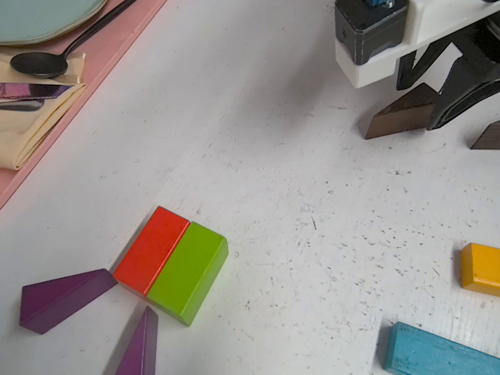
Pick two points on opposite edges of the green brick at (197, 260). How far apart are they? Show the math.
True size ≈ 6.0 cm
Edge pixels: (167, 311), (214, 232)
Size in the image = √((214 − 167)² + (311 − 232)²) = 92 px
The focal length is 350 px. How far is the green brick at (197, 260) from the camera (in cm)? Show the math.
Depth = focal length × true size / size in the image = 350 × 6.0 / 92 = 22.8 cm
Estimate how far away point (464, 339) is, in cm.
23.6
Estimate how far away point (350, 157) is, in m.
0.306
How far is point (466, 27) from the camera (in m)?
0.216
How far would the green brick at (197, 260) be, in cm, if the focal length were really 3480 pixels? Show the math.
Depth = focal length × true size / size in the image = 3480 × 6.0 / 92 = 227.0 cm
